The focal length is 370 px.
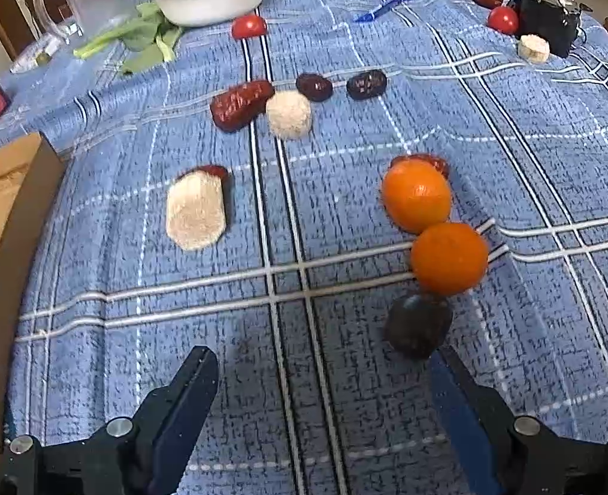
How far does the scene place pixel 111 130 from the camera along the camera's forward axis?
0.26 meters

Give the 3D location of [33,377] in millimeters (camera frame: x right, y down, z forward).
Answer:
(-153, 71, 157)

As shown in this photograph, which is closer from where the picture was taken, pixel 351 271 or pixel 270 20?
pixel 351 271

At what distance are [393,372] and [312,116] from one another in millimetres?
167

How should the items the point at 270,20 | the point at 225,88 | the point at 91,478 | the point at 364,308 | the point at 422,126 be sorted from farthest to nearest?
1. the point at 270,20
2. the point at 225,88
3. the point at 422,126
4. the point at 364,308
5. the point at 91,478

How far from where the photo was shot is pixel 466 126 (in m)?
0.21

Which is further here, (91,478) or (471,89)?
(471,89)

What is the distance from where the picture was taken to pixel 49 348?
165mm

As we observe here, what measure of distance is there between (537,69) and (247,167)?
24.7 centimetres

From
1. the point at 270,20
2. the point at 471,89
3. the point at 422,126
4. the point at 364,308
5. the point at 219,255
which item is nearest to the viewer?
the point at 364,308

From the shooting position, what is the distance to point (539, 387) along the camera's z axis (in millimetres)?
122

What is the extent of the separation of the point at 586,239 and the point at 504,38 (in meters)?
0.22

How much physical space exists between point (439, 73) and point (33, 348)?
1.081ft

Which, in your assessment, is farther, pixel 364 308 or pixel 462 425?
pixel 364 308

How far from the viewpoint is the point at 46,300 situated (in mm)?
182

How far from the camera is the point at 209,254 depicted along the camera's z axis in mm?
183

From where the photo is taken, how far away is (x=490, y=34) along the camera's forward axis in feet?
0.86

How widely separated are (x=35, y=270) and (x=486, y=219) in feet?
0.89

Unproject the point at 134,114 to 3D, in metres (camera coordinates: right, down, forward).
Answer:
(-0.138, -0.107, 0.262)

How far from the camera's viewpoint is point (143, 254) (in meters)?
0.19

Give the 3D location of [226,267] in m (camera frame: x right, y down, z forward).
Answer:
(-0.038, 0.010, 0.177)

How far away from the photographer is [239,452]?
0.427ft

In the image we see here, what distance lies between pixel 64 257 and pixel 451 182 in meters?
0.23
